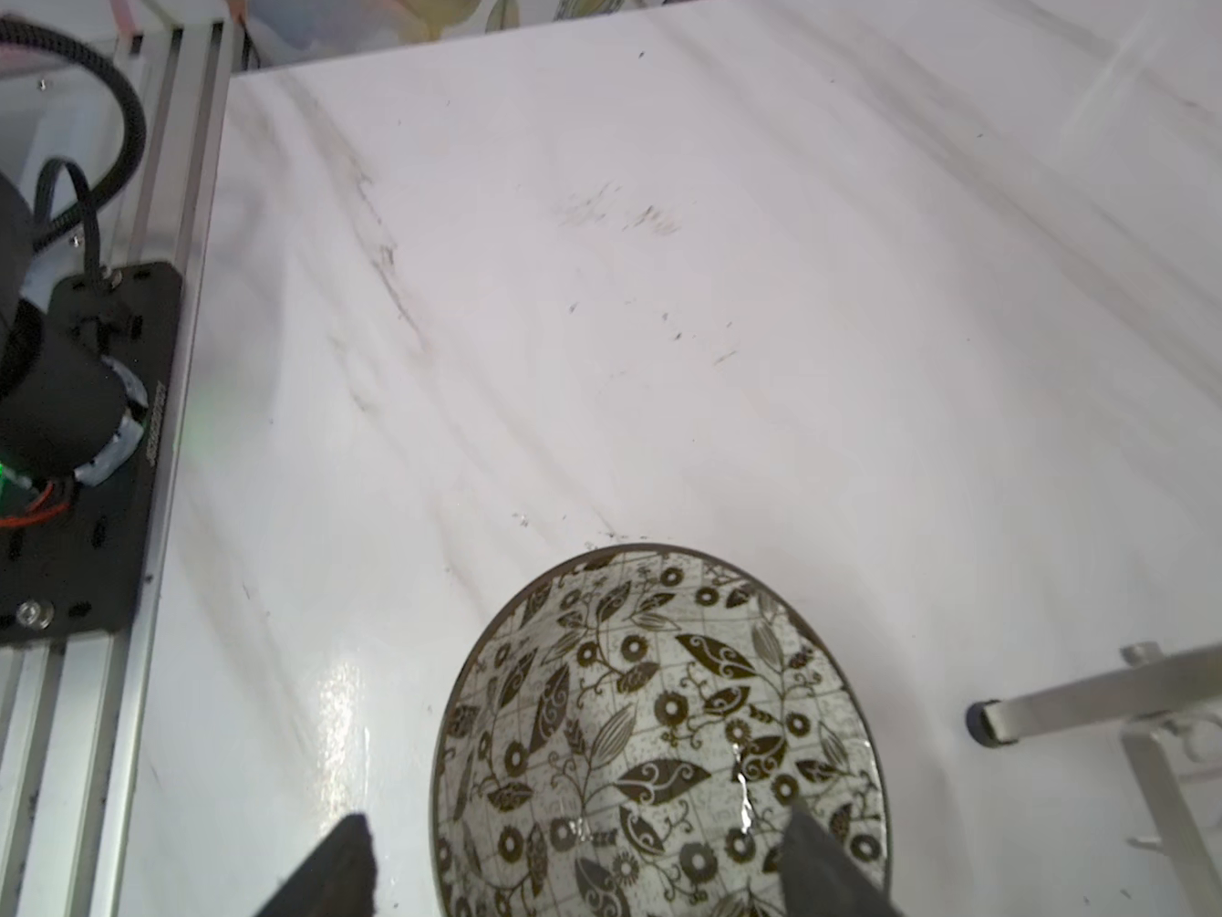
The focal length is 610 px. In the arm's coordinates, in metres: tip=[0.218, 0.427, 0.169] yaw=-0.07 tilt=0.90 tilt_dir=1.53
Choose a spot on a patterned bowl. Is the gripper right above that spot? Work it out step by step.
Patterned bowl: pixel (629, 738)
Going straight down, the gripper lands at: (577, 825)
Offset right in the image ≈ 0.017 m
Offset up in the image ≈ 0.023 m
Image right, in the arm's axes = (cos(yaw), sin(yaw)) = (cos(-0.07), sin(-0.07)) = (0.998, -0.070)
Image up, in the arm's axes = (-sin(yaw), cos(yaw)) = (0.070, 0.998)
Move = offset right · image right + offset up · image up = 0.017 · (0.998, -0.070) + 0.023 · (0.070, 0.998) = (0.019, 0.022) m
Goal = tip + move = (0.218, 0.427) + (0.019, 0.022) = (0.237, 0.449) m
Length of the move = √(0.019² + 0.022²) = 0.029 m
Lined up (within 0.02 m)? 0.029 ≥ 0.02, so no
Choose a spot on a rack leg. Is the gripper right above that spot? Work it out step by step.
Rack leg: pixel (989, 724)
Going straight down, the gripper lands at: (577, 825)
Offset right in the image ≈ 0.155 m
Offset up in the image ≈ 0.029 m
Image right, in the arm's axes = (cos(yaw), sin(yaw)) = (cos(-0.07), sin(-0.07)) = (0.998, -0.070)
Image up, in the arm's axes = (-sin(yaw), cos(yaw)) = (0.070, 0.998)
Move = offset right · image right + offset up · image up = 0.155 · (0.998, -0.070) + 0.029 · (0.070, 0.998) = (0.157, 0.018) m
Goal = tip + move = (0.218, 0.427) + (0.157, 0.018) = (0.375, 0.445) m
Length of the move = √(0.157² + 0.018²) = 0.158 m
Lined up (within 0.02 m)? 0.158 ≥ 0.02, so no
